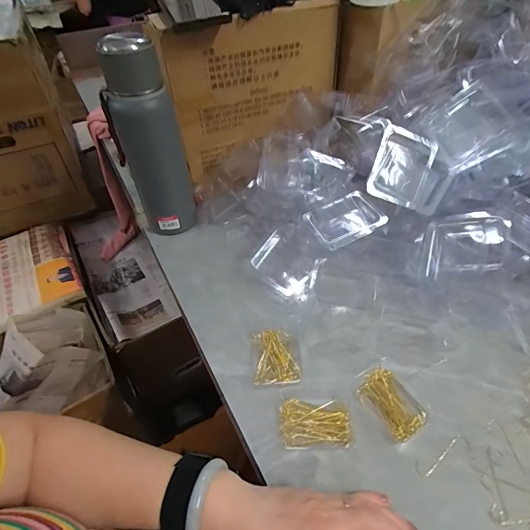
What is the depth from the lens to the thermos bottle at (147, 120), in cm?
51.5
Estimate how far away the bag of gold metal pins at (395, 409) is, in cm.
37.3
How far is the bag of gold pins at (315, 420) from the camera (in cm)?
36.1
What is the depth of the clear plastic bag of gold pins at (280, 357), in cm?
41.2
